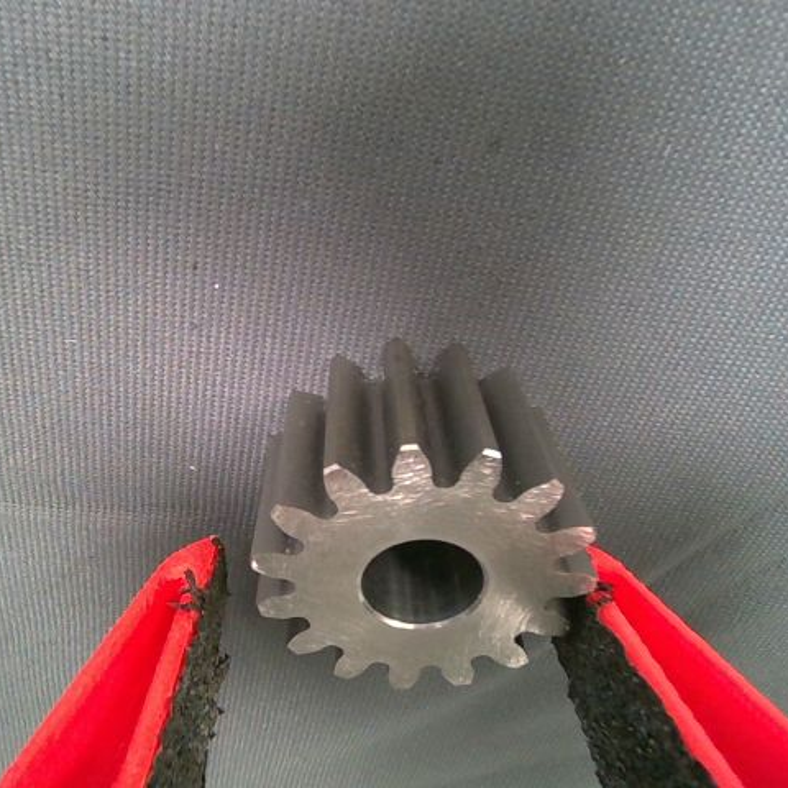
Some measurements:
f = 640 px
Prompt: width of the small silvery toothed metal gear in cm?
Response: Roughly 3.8 cm.

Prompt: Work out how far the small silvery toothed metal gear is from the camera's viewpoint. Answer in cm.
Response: Its depth is about 7.1 cm.

